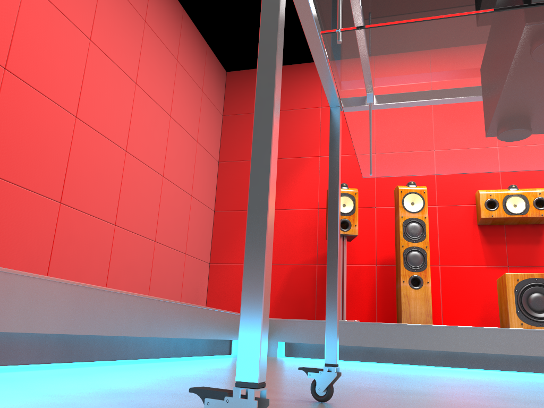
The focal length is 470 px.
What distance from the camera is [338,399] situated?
101cm

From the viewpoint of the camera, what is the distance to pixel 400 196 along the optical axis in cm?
345

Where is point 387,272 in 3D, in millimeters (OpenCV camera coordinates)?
(951, 566, 3876)

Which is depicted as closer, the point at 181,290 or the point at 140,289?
the point at 140,289

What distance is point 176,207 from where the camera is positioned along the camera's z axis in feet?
12.3

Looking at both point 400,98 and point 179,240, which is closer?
point 400,98

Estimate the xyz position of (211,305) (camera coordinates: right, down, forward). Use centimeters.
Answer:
(-54, 91, 422)

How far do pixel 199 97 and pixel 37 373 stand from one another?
3297mm

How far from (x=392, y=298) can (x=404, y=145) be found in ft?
10.3

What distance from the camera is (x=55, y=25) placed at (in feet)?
8.19

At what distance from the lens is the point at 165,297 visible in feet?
11.6

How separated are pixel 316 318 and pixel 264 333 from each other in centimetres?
356

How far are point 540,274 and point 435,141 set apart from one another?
2.66 metres

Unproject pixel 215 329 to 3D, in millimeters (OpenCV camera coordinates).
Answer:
(-289, 647, 2426)

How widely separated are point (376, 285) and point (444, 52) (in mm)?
3455

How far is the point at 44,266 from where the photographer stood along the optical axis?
7.78 ft

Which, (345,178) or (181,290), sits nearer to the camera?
(181,290)

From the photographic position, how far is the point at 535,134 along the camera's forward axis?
80 cm

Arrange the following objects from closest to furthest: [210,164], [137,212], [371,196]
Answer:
[137,212]
[371,196]
[210,164]

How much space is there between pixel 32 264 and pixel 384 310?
263 cm

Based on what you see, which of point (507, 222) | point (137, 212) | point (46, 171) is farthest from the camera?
point (507, 222)

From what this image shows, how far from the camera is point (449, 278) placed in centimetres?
374

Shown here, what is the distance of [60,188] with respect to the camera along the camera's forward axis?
8.20ft
